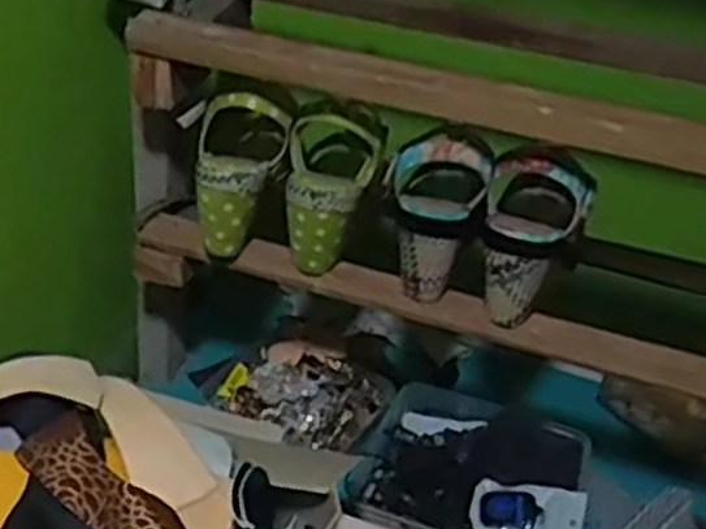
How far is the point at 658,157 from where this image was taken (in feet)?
2.514

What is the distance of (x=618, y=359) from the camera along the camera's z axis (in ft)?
2.739

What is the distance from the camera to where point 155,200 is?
0.976 metres

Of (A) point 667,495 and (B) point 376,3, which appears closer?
(B) point 376,3

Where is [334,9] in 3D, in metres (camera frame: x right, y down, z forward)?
(-0.018, -0.239, 0.935)

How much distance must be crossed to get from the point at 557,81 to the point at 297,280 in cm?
29.2

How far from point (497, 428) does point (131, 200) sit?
438 mm

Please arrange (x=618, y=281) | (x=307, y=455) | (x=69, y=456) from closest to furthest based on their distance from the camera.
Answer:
(x=69, y=456)
(x=307, y=455)
(x=618, y=281)

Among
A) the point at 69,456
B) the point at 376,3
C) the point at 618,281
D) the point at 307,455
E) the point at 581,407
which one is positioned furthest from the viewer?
the point at 581,407

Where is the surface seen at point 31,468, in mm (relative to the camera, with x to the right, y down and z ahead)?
(-190, 121, 562)

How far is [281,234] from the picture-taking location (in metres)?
0.909

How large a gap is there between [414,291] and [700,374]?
0.236m

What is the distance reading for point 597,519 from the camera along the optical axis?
1029 millimetres

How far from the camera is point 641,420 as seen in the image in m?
1.119

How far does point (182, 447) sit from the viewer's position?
60.5 cm

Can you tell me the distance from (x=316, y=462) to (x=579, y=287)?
37.3 centimetres

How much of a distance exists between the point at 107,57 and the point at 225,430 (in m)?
0.365

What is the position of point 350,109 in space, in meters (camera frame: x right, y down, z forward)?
(-0.003, -0.133, 0.851)

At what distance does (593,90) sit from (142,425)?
536 millimetres

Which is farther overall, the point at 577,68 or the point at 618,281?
the point at 618,281

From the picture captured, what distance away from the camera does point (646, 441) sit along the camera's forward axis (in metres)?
1.142

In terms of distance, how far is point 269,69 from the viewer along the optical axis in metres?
0.793

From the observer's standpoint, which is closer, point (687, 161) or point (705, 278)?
point (687, 161)
